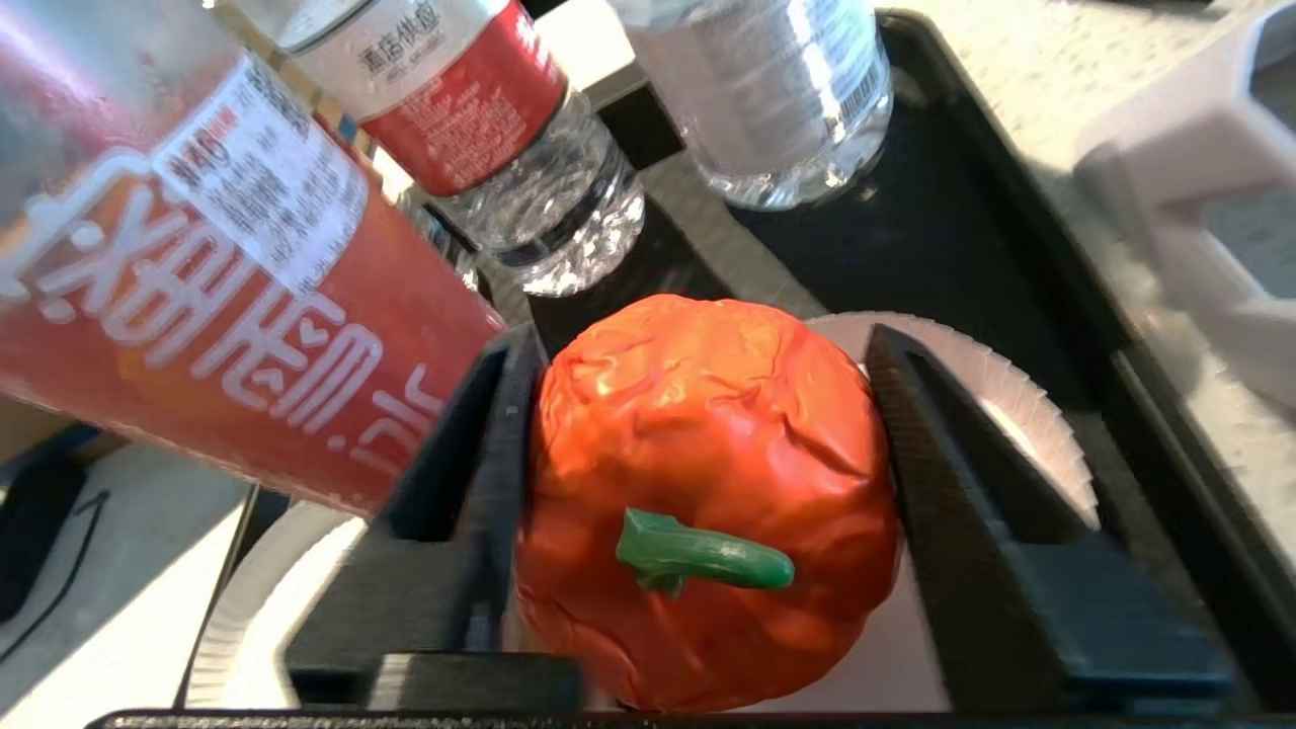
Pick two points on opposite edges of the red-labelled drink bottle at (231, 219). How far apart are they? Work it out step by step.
Actual size ≈ 7.0 cm
Edges: (154, 440), (281, 79)
Size in the image = √((281 − 154)² + (440 − 79)²) = 383 px
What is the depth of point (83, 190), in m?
0.091
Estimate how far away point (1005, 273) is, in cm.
17.8
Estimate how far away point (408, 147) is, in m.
0.201
